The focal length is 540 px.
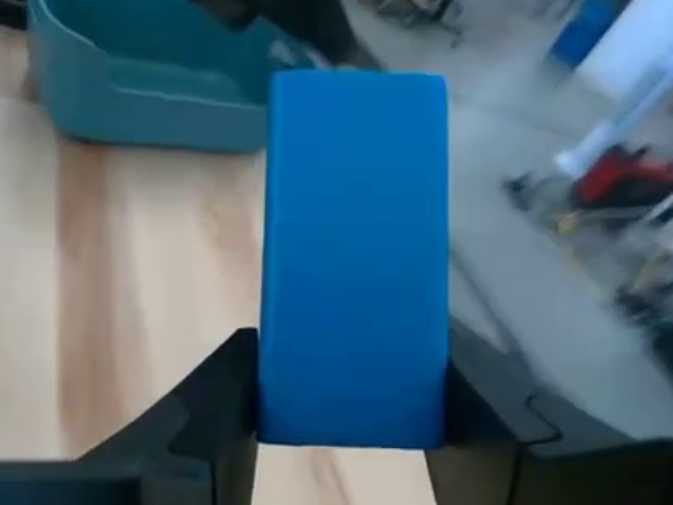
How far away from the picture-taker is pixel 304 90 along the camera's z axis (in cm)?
8.9

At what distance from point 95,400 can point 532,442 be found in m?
0.21

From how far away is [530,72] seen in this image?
4713 millimetres

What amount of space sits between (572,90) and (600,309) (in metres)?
2.64

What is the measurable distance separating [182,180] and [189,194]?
15mm

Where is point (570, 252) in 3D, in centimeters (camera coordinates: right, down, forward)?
(111.8, 0.1, 274.7)

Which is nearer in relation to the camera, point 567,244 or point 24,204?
point 24,204

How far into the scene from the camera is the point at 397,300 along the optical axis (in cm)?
8.6

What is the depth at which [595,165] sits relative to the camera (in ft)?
10.72

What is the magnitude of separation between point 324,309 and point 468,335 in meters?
0.03

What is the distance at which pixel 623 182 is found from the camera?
3076 mm

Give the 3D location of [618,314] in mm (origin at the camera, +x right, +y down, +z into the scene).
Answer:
(1232, 273, 2522)

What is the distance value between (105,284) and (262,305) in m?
0.23

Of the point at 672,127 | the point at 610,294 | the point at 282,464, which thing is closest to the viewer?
the point at 282,464

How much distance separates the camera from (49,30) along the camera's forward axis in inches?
12.29

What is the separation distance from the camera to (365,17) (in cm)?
390.2

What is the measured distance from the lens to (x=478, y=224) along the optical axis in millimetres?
2493

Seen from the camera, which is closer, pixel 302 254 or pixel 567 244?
pixel 302 254

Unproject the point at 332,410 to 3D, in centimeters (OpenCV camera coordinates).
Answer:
(-0.1, 2.4, 8.4)

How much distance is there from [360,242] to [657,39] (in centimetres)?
492.4

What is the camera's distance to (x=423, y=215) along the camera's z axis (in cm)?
8.8

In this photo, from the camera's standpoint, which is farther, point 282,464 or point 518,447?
point 282,464

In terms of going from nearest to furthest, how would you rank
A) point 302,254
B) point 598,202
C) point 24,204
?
point 302,254 → point 24,204 → point 598,202
